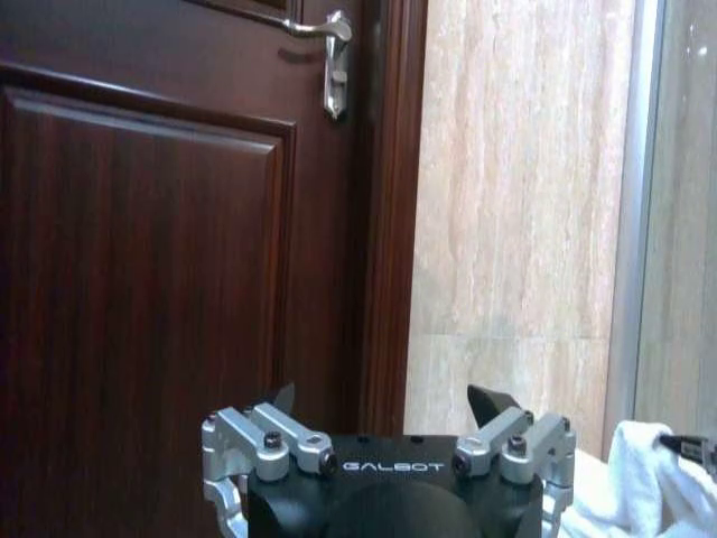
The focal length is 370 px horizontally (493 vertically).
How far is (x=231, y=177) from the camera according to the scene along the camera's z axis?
61.2cm

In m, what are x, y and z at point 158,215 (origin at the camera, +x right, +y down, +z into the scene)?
(-0.334, -0.073, 0.578)

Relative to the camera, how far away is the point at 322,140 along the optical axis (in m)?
0.66

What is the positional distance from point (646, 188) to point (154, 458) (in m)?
1.01

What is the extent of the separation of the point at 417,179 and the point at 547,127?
30.6 cm

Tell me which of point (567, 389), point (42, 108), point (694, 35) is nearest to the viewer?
point (42, 108)

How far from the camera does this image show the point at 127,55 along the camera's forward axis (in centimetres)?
55.1

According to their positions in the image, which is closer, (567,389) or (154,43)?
(154,43)

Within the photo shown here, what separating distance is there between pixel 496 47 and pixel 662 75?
0.39 m

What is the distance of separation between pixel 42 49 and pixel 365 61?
1.593 ft

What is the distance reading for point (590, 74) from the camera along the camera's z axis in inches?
29.14

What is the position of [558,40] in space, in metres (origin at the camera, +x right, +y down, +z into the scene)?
(0.375, -0.346, 0.708)

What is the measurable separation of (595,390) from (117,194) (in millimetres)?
945

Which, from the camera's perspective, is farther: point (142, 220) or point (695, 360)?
point (695, 360)

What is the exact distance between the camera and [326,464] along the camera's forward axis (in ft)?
0.41

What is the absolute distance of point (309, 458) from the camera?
5.07 inches

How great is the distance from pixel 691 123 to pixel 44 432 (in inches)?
52.99

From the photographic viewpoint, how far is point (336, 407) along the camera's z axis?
68.2 centimetres

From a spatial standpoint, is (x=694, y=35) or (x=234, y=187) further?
(x=694, y=35)

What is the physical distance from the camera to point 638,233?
0.76 m

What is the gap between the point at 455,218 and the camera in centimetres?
64.6

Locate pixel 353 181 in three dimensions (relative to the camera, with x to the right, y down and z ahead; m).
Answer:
(-0.024, -0.132, 0.670)

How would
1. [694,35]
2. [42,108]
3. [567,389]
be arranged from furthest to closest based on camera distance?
[694,35], [567,389], [42,108]
